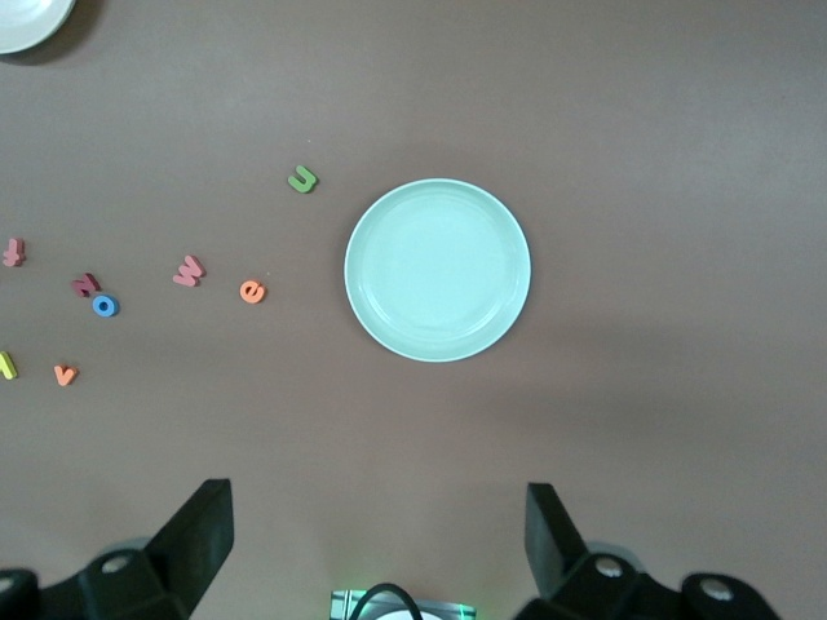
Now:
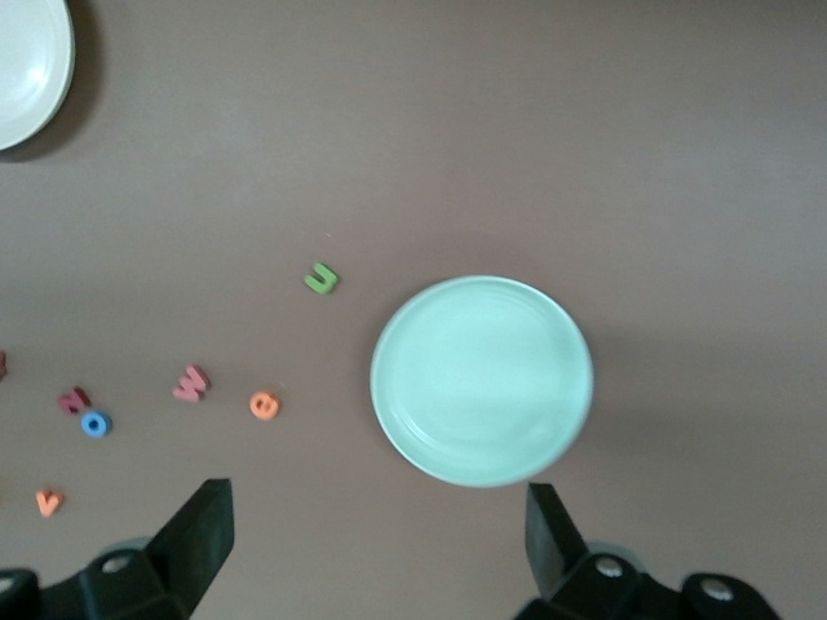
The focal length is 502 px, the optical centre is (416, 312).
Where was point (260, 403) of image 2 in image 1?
[249, 289]
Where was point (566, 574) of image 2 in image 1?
on the gripper
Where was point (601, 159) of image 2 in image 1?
[546, 80]
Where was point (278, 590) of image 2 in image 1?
[263, 453]
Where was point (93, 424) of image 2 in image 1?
[103, 305]
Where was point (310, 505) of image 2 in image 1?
[291, 380]
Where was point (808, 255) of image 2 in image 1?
[717, 170]
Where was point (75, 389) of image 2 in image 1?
[86, 274]
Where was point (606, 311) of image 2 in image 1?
[546, 215]
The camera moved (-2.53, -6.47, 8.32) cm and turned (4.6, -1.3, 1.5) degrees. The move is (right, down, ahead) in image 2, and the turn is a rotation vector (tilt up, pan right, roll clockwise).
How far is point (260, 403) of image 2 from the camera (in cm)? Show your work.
Match in image 1: (249, 289)
Lens distortion: small
With the camera's turn undone = (249, 289) rotated by (-4.6, 1.3, -1.5) degrees = (262, 334)
Shift in y = 334 - 403 = -69 px
Pixels from centre = 334 - 312 = 22 px
Depth = (focal length * move down - pixels from centre * move ahead) / shift = (502 * (-6.47) - 22 * 8.32) / (-69) = (-3247.94 - 183.04) / (-69) = -3430.98 / (-69) = 49.7 cm
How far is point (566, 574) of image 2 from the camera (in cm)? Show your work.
Match in image 1: it moves with the camera, so can't triangulate
Estimated depth ≈ 11.1 cm
